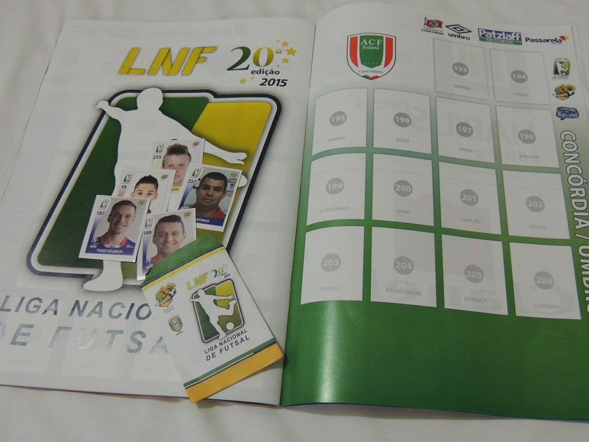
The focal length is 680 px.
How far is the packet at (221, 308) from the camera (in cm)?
42.9
